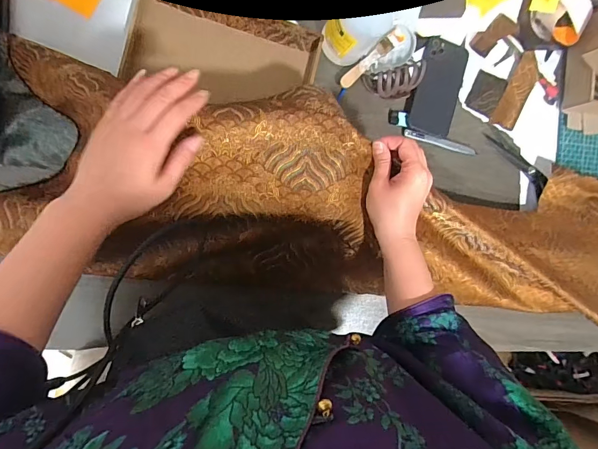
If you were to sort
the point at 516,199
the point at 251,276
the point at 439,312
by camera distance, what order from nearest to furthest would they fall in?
the point at 439,312, the point at 251,276, the point at 516,199

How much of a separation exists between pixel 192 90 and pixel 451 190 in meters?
0.537

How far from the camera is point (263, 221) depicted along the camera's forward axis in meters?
0.456

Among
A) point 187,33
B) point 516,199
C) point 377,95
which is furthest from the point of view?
point 516,199

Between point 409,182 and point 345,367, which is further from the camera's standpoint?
point 409,182

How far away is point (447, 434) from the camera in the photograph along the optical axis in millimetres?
252

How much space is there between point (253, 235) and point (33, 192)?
0.263 meters

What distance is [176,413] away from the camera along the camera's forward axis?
0.747 feet

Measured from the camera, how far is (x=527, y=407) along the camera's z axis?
1.104 feet

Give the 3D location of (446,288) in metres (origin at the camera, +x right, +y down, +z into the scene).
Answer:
(0.226, 0.098, 0.598)

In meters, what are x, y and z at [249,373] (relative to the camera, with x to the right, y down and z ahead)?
(-0.032, 0.097, 0.253)

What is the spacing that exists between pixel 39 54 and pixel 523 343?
914 millimetres

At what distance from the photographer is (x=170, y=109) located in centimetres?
36.3

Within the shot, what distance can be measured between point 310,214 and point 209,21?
0.356m

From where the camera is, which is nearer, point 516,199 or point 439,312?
point 439,312

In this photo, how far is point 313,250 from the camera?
50.7cm

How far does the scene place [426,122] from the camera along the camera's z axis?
2.253 ft

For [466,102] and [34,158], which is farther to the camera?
[466,102]

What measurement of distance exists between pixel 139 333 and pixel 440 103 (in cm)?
60.1

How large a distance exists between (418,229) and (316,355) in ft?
1.037

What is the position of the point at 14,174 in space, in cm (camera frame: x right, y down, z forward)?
(-39.9, -7.1, 54.8)

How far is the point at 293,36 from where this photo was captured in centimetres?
61.7

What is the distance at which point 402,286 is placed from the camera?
435 millimetres
